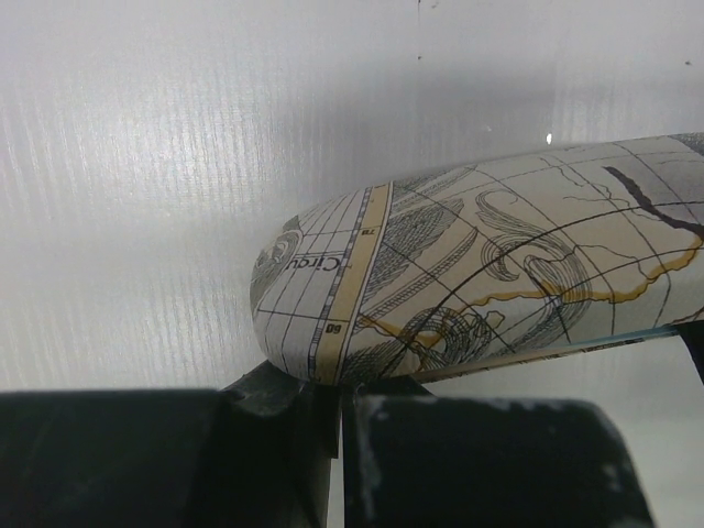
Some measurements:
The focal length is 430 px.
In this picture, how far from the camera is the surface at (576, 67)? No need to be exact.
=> Roughly 6 inches.
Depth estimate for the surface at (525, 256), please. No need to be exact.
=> Roughly 3 inches.
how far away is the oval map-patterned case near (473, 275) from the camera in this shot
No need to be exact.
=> Roughly 3 inches.
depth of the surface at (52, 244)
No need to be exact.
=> Roughly 6 inches.
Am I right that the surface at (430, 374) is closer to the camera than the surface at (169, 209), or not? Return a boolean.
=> True
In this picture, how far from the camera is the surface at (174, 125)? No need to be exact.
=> Roughly 5 inches.
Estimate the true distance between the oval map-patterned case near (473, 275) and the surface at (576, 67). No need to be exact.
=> Roughly 4 inches.
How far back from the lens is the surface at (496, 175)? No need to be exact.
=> Roughly 4 inches.
